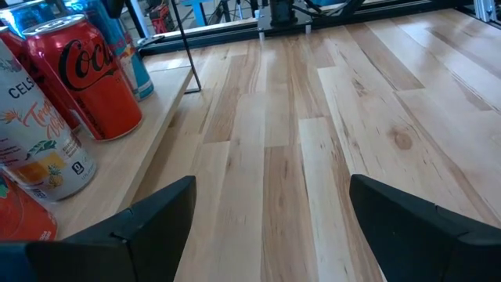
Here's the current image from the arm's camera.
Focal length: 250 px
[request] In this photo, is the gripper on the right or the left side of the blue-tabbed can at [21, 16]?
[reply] Right.
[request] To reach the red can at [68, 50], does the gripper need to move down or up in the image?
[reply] Up.
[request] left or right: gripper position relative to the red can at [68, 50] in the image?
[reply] Right.
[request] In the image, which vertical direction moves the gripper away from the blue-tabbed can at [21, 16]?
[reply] Down.
